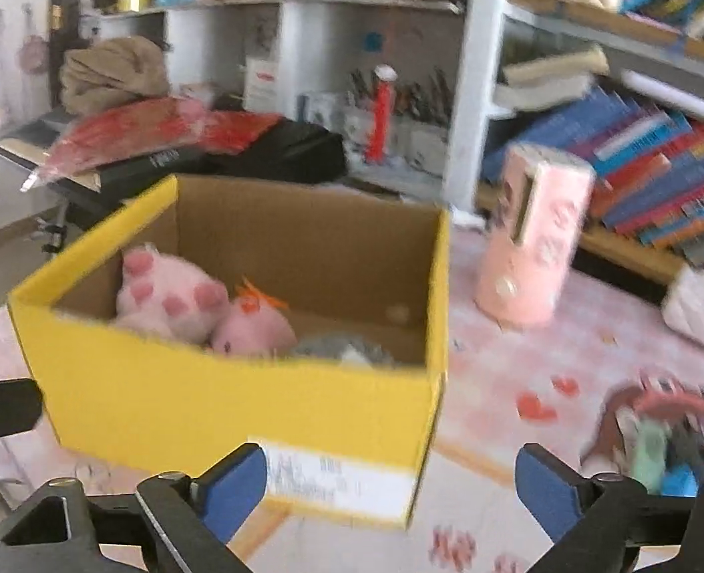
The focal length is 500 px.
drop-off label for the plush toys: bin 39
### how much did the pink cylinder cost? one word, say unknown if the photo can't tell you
Unknown

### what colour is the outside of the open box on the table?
yellow

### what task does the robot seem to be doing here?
sorting plush toys in a box

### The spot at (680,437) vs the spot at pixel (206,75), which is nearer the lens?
spot at (680,437)

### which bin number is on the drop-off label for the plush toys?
bin 39

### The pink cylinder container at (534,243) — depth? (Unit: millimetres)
423

